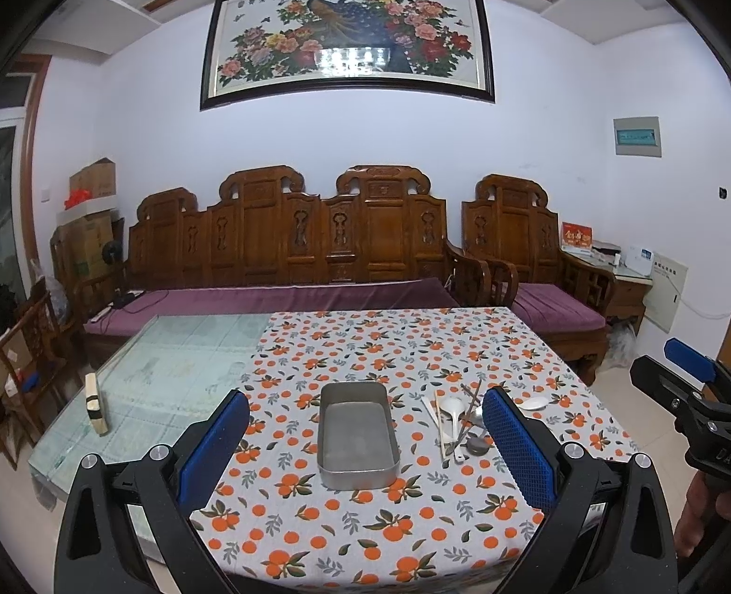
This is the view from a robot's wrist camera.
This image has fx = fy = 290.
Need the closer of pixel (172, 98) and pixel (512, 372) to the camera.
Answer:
Pixel (512, 372)
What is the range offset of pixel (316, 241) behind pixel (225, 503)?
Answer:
About 125cm
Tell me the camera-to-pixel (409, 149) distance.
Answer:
About 149cm
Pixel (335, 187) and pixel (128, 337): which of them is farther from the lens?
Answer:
Pixel (335, 187)
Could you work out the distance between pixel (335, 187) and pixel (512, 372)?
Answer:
About 132cm
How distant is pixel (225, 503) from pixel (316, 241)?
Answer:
About 139cm
